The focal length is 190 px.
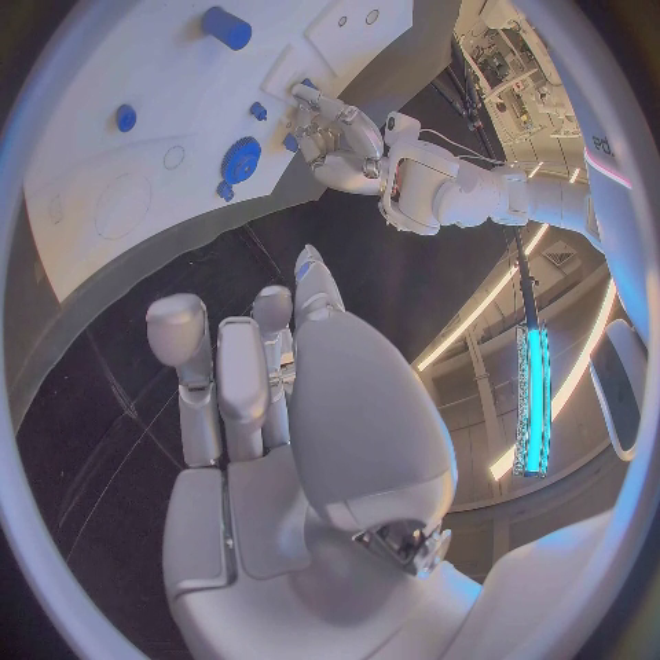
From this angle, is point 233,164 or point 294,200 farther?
point 294,200

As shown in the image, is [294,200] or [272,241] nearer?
[294,200]

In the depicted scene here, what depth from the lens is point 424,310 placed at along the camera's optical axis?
115.8cm

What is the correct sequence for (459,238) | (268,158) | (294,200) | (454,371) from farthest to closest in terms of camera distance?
1. (454,371)
2. (459,238)
3. (294,200)
4. (268,158)

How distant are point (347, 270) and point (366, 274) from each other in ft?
0.40

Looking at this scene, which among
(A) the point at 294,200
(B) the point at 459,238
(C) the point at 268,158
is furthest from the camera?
(B) the point at 459,238

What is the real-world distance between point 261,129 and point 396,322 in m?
1.19

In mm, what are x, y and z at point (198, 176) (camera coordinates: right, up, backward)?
(-150, 147, -162)

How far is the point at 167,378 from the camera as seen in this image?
0.53 meters

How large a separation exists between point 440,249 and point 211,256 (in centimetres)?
132.7

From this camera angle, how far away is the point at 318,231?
1.05 meters

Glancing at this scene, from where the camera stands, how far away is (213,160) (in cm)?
16.2

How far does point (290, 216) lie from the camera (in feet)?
3.30

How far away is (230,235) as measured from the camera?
88.8 cm

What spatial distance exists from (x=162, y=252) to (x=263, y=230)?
943 mm

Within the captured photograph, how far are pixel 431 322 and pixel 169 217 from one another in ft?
4.56

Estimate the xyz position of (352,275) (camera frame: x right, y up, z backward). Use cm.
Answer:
(18.1, 27.3, -113.6)

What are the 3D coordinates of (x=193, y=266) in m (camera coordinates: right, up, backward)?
(-0.595, 0.232, -0.698)

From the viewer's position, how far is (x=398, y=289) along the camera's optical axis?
44.59 inches

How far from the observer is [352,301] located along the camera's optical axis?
3.895ft

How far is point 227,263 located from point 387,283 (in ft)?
3.09

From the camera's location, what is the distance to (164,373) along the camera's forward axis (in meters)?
0.53

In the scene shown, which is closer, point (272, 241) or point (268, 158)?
point (268, 158)
